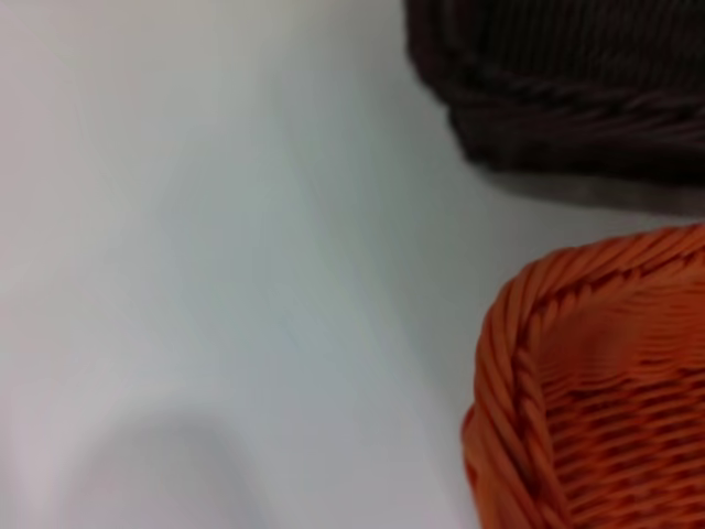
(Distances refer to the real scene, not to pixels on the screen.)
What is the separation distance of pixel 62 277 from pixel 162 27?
0.412 ft

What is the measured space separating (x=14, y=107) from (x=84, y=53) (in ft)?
0.13

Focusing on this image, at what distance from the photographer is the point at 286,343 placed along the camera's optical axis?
0.945 ft

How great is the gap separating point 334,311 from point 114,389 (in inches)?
3.85

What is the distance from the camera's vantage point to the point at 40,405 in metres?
0.28

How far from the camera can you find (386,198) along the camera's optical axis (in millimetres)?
303

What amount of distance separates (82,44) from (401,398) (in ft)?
0.72

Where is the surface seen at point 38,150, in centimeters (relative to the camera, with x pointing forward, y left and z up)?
(30.4, 14.5, 5.2)

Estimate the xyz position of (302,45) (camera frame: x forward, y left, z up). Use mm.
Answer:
(317, 27, 104)

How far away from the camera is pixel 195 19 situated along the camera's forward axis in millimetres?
319

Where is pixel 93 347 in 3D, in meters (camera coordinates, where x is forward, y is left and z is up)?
(0.285, 0.113, -0.035)

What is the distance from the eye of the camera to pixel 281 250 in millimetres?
297

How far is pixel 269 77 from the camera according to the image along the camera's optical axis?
314mm

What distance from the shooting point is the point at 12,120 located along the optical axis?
30.6 cm

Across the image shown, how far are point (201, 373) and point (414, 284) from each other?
100 millimetres

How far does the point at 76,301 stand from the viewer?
28.9cm

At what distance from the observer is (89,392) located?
281 millimetres

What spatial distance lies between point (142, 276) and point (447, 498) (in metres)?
0.16
